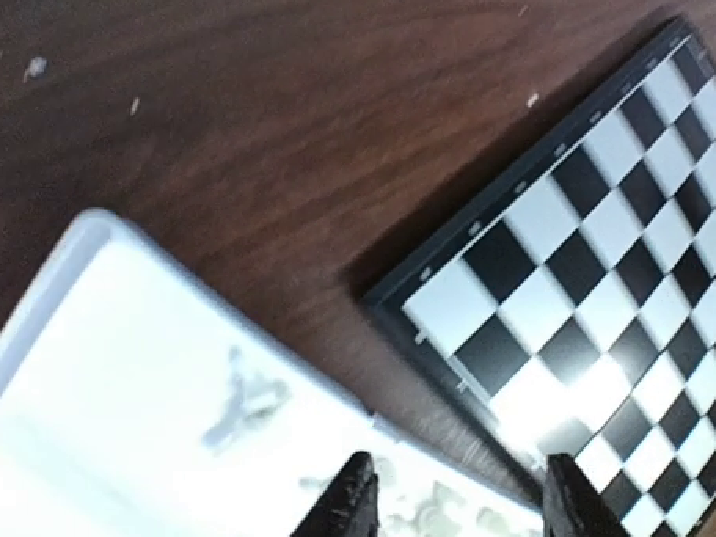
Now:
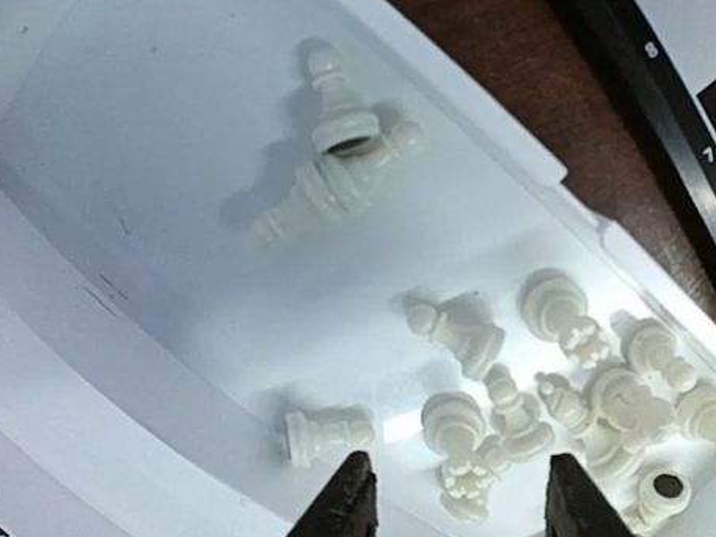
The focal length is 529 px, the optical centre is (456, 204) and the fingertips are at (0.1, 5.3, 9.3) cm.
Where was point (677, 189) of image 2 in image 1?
[452, 400]
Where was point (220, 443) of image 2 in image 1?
out of view
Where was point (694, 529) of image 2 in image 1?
out of view
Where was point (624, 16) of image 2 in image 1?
[403, 322]
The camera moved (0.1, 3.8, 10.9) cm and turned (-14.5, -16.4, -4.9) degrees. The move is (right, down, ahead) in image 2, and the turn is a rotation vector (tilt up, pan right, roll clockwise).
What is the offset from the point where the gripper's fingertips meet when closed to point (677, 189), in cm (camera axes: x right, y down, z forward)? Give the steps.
Same point in image 1: (452, 400)
Lens distortion: too large to triangulate
Depth ~ 14.4 cm
Right of the camera ~ 6.4 cm
Down from the camera ~ -0.4 cm
Offset = (right, down, depth) - fingertips = (6.4, -0.4, 14.4) - (0.1, 5.3, 9.3) = (6.3, -5.7, 5.1) cm
Would closing now pinch that exact spot? no
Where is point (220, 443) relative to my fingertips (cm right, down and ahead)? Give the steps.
Same point in image 1: out of view, so can't triangulate
Depth ~ 11.6 cm
Right of the camera ~ -6.0 cm
Down from the camera ~ 6.1 cm
Offset = (right, down, depth) - fingertips = (-6.0, 6.1, 11.6) - (0.1, 5.3, 9.3) = (-6.1, 0.8, 2.3) cm
Would closing now pinch that exact spot? no
